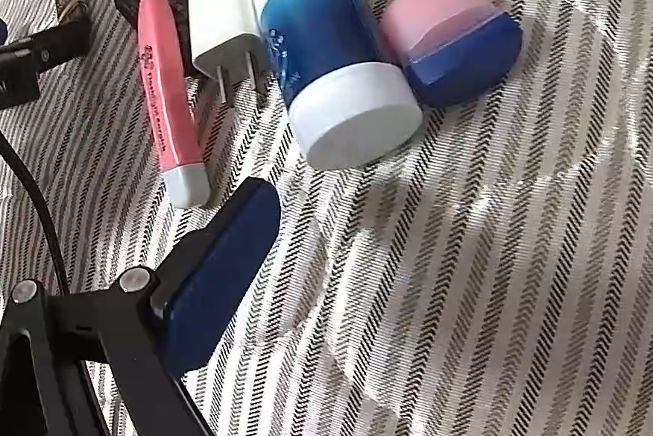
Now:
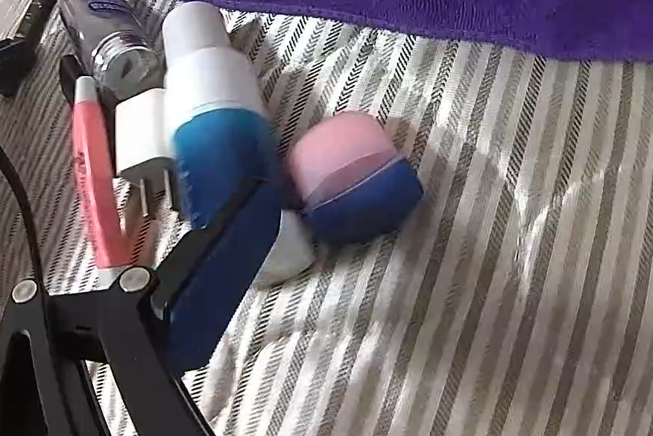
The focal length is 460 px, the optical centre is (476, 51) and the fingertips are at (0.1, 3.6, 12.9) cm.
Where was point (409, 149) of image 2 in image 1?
[509, 4]
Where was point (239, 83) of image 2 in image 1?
out of view
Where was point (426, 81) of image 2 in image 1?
out of view
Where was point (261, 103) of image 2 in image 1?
out of view
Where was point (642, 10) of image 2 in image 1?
out of view
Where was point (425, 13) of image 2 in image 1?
out of view
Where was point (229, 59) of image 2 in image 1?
out of view
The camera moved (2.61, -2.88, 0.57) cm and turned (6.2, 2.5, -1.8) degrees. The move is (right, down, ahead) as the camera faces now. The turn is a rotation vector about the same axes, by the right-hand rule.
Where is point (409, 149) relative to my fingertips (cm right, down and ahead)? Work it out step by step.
Match in image 1: (509, 4)
Lens distortion: small
Corrected for the turn = (509, 4) rotated by (-6.2, -2.5, 1.8) degrees = (489, 55)
Disparity in y = 55 - 149 = -94 px
Pixels from centre = 55 - 51 = 4 px
Depth = (focal length * move down - pixels from centre * move ahead) / disparity = (460 * (-2.88) - 4 * 0.57) / (-94) = (-1324.8 - 2.28) / (-94) = -1327.08 / (-94) = 14.1 cm
Right of the camera = (x - centre x) * depth / focal length = (409 - 476) * 14.1 / 460 = -2.1 cm
Down from the camera = (y - centre y) * depth / focal length = (149 - 51) * 14.1 / 460 = 3.0 cm
From the fingertips = (right, down, depth) - fingertips = (-2.1, 3.0, 14.1) - (0.1, 3.6, 12.9) = (-2.2, -0.6, 1.2) cm
Between the fingers? maybe
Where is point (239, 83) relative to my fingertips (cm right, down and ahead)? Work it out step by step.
Match in image 1: out of view, so can't triangulate
Depth by eye ≈ 13.6 cm
Right of the camera ≈ -7.8 cm
Down from the camera ≈ 1.1 cm
From the fingertips = (right, down, depth) - fingertips = (-7.8, 1.1, 13.6) - (0.1, 3.6, 12.9) = (-7.9, -2.5, 0.7) cm
Between the fingers? no
